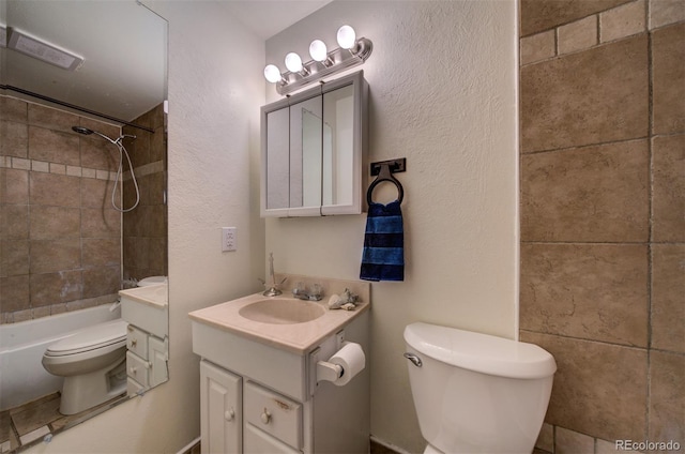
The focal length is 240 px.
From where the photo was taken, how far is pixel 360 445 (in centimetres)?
110

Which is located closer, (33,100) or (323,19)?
(33,100)

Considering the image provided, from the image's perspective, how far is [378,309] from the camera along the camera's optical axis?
46.0 inches

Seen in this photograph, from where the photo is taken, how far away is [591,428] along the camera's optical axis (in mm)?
781

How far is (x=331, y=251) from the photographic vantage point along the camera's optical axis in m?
1.29

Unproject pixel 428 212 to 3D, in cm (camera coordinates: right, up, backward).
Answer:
(37, 6, -105)

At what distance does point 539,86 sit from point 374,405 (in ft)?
4.89

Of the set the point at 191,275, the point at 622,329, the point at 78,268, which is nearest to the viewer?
the point at 622,329

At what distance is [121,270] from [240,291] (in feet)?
1.81

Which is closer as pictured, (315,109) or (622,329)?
(622,329)

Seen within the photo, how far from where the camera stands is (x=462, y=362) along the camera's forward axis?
0.75 meters

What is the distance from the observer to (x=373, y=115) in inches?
46.7

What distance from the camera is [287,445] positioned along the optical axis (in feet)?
2.76

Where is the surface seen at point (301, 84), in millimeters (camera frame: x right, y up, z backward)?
(-226, 784, -1341)

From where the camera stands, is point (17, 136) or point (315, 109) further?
point (315, 109)

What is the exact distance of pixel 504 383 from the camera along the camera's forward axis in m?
0.71

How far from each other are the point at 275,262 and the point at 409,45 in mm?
1305

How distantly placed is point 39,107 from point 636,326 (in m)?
1.99

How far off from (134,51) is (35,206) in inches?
28.1

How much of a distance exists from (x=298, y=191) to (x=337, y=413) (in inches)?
40.0

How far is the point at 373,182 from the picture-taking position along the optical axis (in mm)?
1150

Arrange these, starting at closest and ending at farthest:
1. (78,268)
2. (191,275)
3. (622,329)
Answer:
(622,329), (78,268), (191,275)

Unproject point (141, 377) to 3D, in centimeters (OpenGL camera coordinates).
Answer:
(-84, -63, -102)
